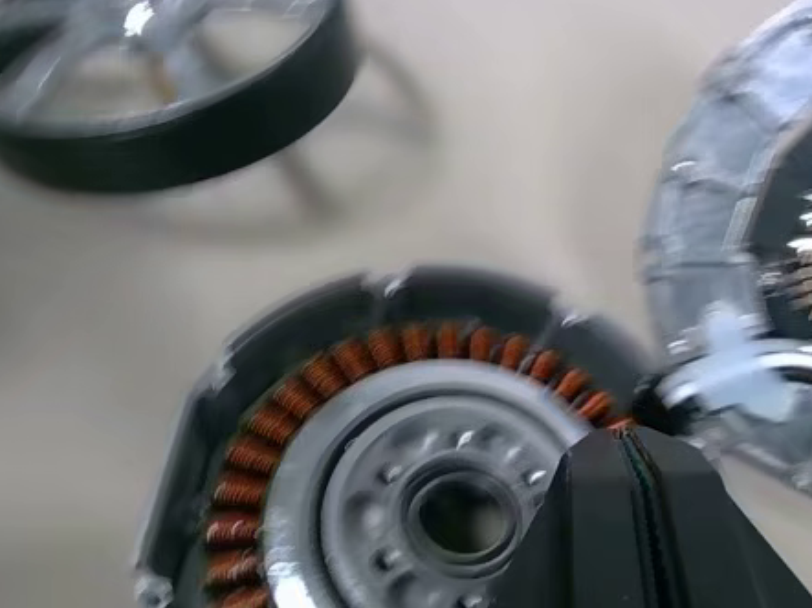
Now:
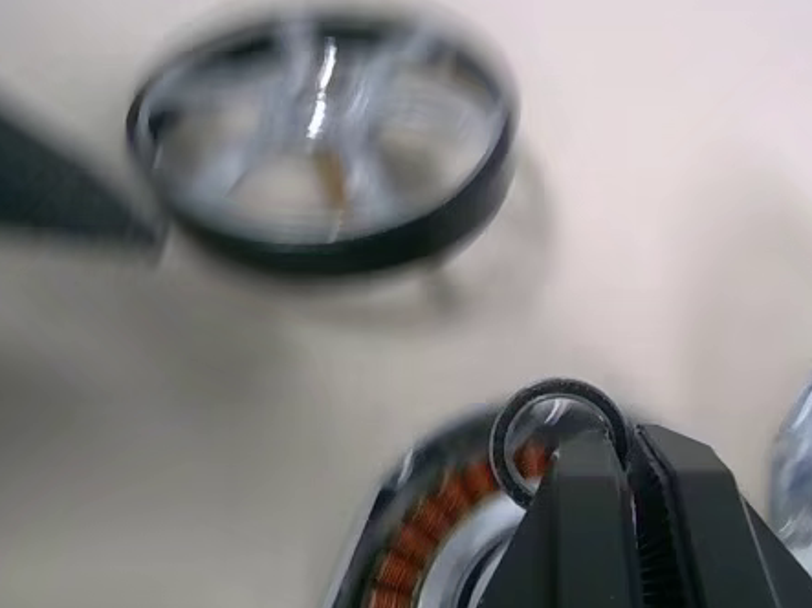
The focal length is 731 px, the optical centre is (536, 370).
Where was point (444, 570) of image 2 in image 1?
[295, 455]
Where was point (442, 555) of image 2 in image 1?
[292, 441]
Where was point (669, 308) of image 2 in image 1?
[546, 178]
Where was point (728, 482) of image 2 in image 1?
on the gripper
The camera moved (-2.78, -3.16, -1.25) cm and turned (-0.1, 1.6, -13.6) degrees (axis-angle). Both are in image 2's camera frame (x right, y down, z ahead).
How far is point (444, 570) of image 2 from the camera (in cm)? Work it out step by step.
In image 1: (295, 455)
Lens distortion: small
Without the rotation = (295, 455) rotated by (0.1, -1.6, 13.6) degrees = (259, 393)
Disparity in x = 259 − 444 = -185 px
Pixels from centre = 259 − 536 = -277 px
Depth = (focal length × move right − pixels from centre × move ahead) / disparity = (731 × (-2.78) − (-277) × (-1.25)) / (-185) = (-2032.18 − 346.25) / (-185) = -2378.43 / (-185) = 12.9 cm
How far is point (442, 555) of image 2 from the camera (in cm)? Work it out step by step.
In image 1: (292, 441)
Lens distortion: small
Without the rotation = (292, 441) rotated by (0.1, -1.6, 13.6) degrees = (259, 378)
Disparity in x = 259 − 442 = -183 px
Pixels from centre = 259 − 536 = -277 px
Depth = (focal length × move right − pixels from centre × move ahead) / disparity = (731 × (-2.78) − (-277) × (-1.25)) / (-183) = (-2032.18 − 346.25) / (-183) = -2378.43 / (-183) = 13.0 cm
